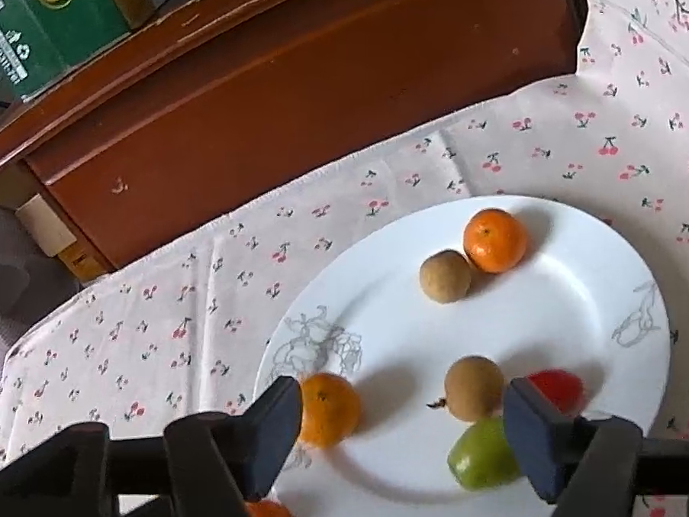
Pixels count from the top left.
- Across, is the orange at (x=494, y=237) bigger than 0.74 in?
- yes
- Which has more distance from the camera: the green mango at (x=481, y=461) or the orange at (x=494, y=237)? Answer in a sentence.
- My answer is the orange.
